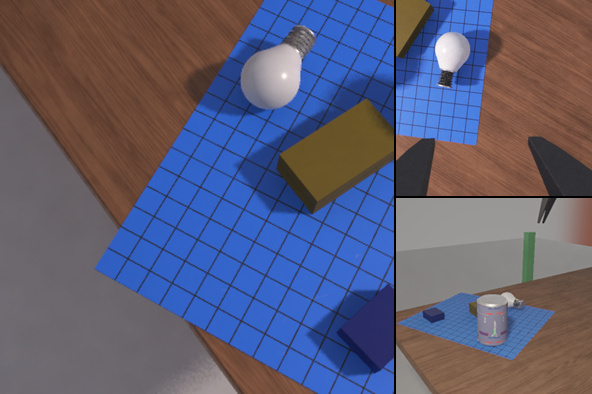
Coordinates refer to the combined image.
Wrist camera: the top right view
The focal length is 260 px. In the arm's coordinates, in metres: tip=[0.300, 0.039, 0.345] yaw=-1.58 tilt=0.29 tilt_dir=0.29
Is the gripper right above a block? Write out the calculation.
Block: pixel (402, 23)
Going straight down, the gripper lands at: (484, 103)
Gap right in the picture ≈ -0.122 m
Gap up in the picture ≈ 0.125 m
Picture right, in the arm's axes = (cos(yaw), sin(yaw)) = (cos(-1.58), sin(-1.58)) = (-0.009, -1.000)
Picture up, in the arm's axes = (-sin(yaw), cos(yaw)) = (1.000, -0.009)
Move = gap right × picture right + gap up × picture up = -0.122 × (-0.009, -1.000) + 0.125 × (1.000, -0.009) = (0.126, 0.121) m
Goal = tip + move = (0.300, 0.039) + (0.126, 0.121) = (0.426, 0.160) m
Length of the move = √(0.126² + 0.121²) = 0.175 m
Lined up (within 0.02 m)? 0.175 ≥ 0.02, so no
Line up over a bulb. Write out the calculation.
Bulb: pixel (451, 56)
Going straight down, the gripper lands at: (484, 103)
Gap right in the picture ≈ -0.046 m
Gap up in the picture ≈ 0.072 m
Picture right, in the arm's axes = (cos(yaw), sin(yaw)) = (cos(-1.58), sin(-1.58)) = (-0.009, -1.000)
Picture up, in the arm's axes = (-sin(yaw), cos(yaw)) = (1.000, -0.009)
Move = gap right × picture right + gap up × picture up = -0.046 × (-0.009, -1.000) + 0.072 × (1.000, -0.009) = (0.072, 0.045) m
Goal = tip + move = (0.300, 0.039) + (0.072, 0.045) = (0.372, 0.084) m
Length of the move = √(0.072² + 0.045²) = 0.085 m
Lined up before the move (within 0.02 m)? 0.085 ≥ 0.02, so no
